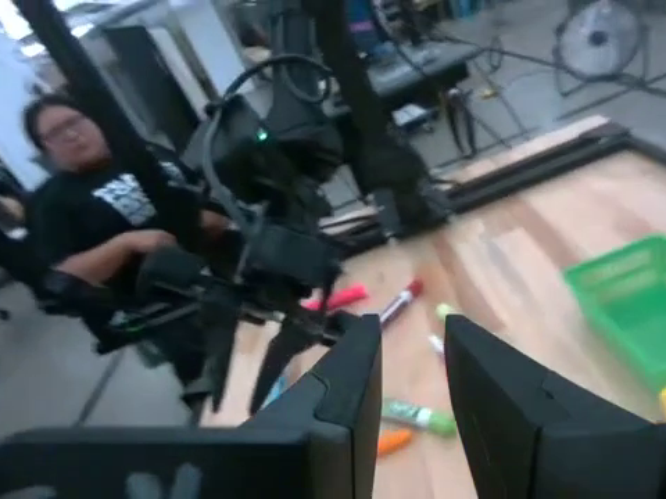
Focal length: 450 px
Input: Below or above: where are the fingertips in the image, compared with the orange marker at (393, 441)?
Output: Above
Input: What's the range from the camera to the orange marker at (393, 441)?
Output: 44 centimetres
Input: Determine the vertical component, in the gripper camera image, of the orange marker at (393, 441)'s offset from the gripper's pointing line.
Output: Down by 27 centimetres
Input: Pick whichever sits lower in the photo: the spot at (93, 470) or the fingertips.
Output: The spot at (93, 470)
